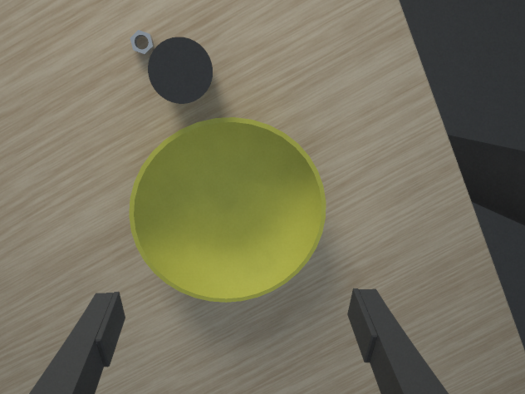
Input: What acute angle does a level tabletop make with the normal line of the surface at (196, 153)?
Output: 57 degrees
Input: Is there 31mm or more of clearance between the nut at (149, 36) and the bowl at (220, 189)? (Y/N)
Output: Y
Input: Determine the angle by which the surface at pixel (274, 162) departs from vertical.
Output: 55 degrees
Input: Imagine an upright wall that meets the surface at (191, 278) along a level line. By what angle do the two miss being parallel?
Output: 35 degrees
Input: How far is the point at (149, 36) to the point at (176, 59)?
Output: 50mm
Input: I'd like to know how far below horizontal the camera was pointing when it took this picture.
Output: 69 degrees
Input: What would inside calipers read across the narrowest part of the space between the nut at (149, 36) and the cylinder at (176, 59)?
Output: 9mm
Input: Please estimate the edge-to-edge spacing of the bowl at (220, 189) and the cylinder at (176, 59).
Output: 13mm
